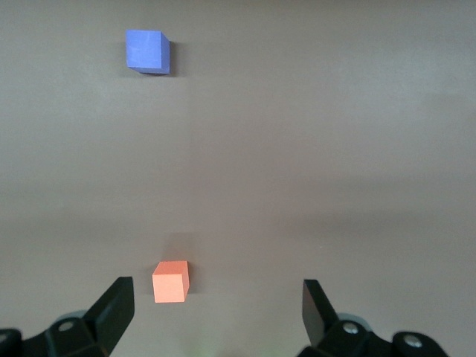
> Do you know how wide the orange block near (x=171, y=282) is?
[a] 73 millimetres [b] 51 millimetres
a
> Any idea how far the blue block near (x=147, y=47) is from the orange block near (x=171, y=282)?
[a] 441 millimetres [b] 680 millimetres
a
